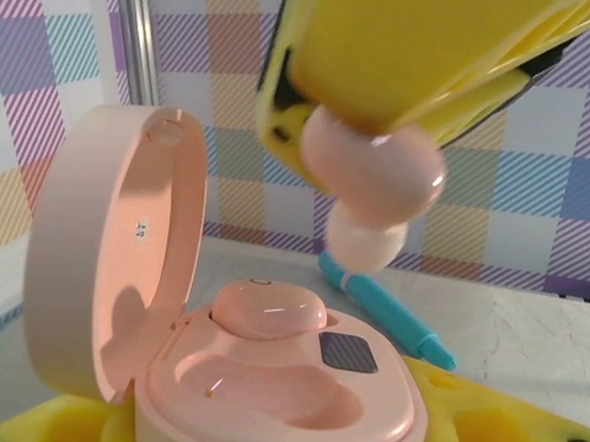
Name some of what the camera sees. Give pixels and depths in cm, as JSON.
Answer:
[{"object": "pink earbud", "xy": [373, 163], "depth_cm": 6.2}, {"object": "pink charging case", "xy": [259, 392], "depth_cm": 6.3}]

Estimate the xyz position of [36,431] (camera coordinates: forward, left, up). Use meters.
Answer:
(0.063, 0.034, -0.028)

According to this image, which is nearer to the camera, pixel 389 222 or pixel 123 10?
pixel 389 222

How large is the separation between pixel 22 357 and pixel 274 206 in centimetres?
43.6

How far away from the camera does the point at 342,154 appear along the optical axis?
0.205 feet

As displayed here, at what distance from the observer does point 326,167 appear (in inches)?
2.53

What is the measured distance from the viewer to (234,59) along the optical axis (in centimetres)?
73.7

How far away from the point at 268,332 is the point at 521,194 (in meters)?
0.68

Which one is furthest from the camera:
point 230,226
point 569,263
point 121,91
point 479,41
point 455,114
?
point 230,226

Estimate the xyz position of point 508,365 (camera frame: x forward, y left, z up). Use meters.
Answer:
(0.513, -0.223, -0.151)

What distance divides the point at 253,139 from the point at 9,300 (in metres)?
0.42

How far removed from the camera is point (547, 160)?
0.65m

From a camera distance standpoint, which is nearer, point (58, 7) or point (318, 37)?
point (318, 37)

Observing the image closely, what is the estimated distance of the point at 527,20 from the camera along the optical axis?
53 mm

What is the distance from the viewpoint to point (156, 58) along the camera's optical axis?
30.54 inches

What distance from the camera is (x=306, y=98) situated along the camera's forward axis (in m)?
0.07

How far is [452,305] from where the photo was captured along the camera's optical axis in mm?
614

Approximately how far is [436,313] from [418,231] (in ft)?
0.59
